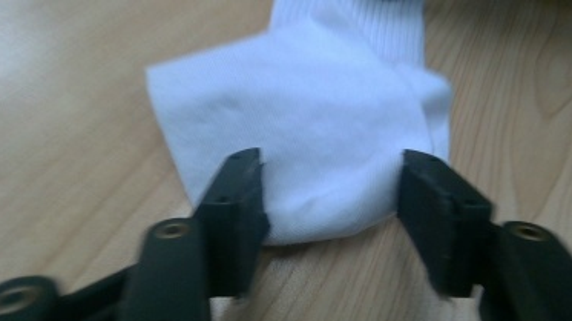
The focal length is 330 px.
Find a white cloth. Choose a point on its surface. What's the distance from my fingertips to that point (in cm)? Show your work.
Where the fingertips would meet: at (339, 190), depth ≈ 11.2 cm
White cloth: at (292, 92), depth ≈ 10.5 cm
Ahead = object depth - fingertip depth = 10.5 - 11.2 = -0.7 cm
Right of the fingertips ≈ -1.5 cm
Down from the fingertips ≈ -3.1 cm
Total distance = √(ahead² + right² + down²) = √((-0.7)² + (-1.5)² + (-3.1)²) = 3.5 cm
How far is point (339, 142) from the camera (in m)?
0.10
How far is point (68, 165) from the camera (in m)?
0.12
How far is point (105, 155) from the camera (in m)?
0.12
